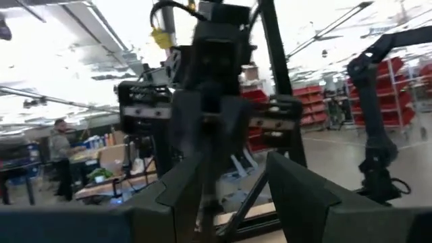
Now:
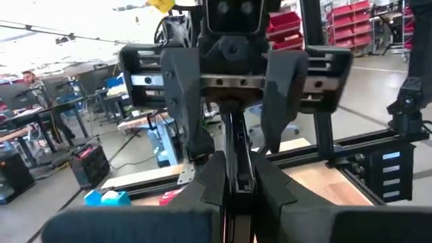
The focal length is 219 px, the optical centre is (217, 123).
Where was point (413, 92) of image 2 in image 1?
[377, 150]
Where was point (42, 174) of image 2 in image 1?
out of view
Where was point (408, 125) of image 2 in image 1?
[379, 183]
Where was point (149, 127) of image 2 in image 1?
[113, 195]
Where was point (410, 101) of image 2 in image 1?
[377, 159]
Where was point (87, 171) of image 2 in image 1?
out of view
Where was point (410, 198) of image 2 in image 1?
out of view
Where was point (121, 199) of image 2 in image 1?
out of view
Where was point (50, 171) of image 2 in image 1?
out of view
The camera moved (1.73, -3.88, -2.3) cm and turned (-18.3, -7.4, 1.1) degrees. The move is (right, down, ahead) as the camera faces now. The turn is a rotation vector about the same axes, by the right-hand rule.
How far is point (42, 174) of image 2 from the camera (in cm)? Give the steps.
In image 1: out of view, so can't triangulate
Estimated depth ~ 375.4 cm
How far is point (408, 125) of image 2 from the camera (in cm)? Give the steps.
In image 1: (379, 183)
Lens distortion: small
With the camera's turn undone = (379, 183) rotated by (18.3, 7.4, -1.1) degrees = (421, 111)
Disparity in y = 111 - 125 = -14 px
Pixels from centre = 111 - 123 = -12 px
Depth = (focal length * move down - pixels from centre * move ahead) / disparity = (219 * (-3.88) - (-12) * (-2.3)) / (-14) = (-849.72 - 27.6) / (-14) = -877.32 / (-14) = 62.7 cm
